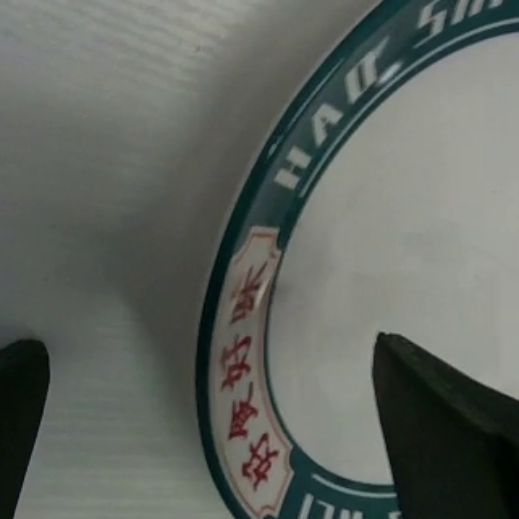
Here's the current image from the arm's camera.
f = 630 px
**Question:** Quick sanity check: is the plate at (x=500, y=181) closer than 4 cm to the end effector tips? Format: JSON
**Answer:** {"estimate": false}

